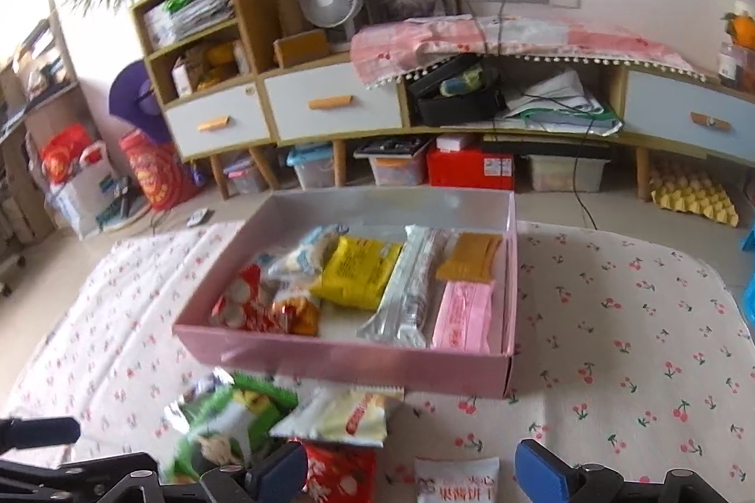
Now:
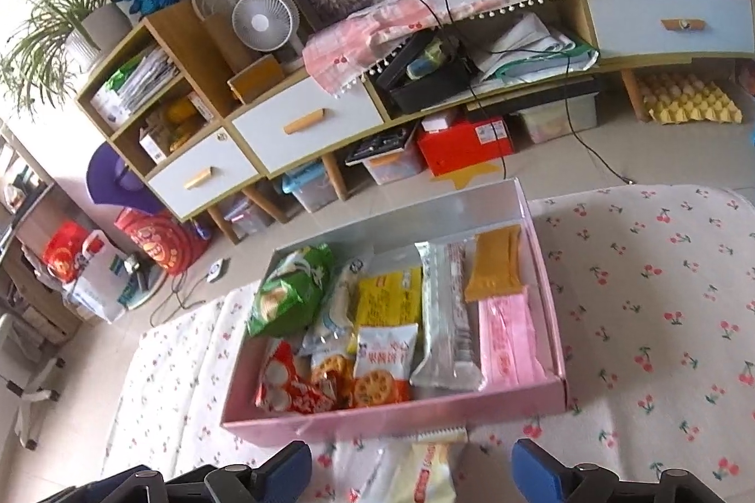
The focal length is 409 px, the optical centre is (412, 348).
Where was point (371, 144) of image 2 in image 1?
[383, 144]
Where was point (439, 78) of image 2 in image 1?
[467, 102]
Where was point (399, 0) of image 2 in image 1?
[458, 19]
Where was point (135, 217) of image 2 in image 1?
[140, 142]
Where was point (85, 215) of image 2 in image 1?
[94, 126]
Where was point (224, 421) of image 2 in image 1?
[176, 325]
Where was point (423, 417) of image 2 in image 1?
[369, 362]
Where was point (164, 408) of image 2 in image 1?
[118, 311]
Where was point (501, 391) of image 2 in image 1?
[450, 353]
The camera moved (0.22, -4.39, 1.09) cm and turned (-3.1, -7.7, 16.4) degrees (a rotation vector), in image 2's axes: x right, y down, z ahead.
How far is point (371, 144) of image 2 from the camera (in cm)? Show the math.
In image 1: (383, 144)
Lens distortion: too large to triangulate
Estimated depth ≈ 97.5 cm
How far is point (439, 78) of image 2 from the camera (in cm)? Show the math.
In image 1: (467, 102)
Lens distortion: too large to triangulate
Estimated depth ≈ 76.8 cm
